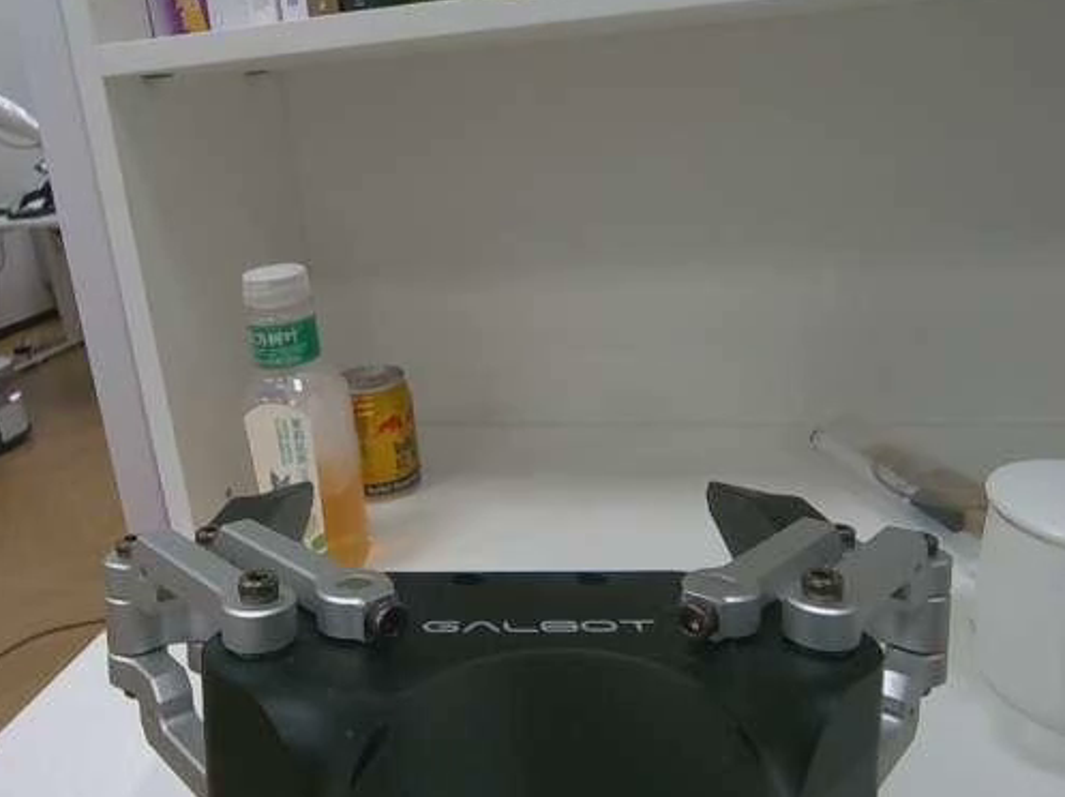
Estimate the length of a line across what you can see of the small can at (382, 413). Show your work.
Actual size: about 9.5 cm
Edges: (374, 366), (396, 490)
Apparent size = sqrt((396 - 374)^2 + (490 - 366)^2) = 126 px
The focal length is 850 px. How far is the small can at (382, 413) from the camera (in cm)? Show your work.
Distance = focal length * actual size / apparent size = 850 * 9.5 / 126 = 64.1 cm
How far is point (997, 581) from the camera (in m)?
0.381
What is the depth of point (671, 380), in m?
0.712
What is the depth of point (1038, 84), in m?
0.589
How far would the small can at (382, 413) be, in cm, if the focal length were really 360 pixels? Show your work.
Distance = focal length * actual size / apparent size = 360 * 9.5 / 126 = 27.1 cm
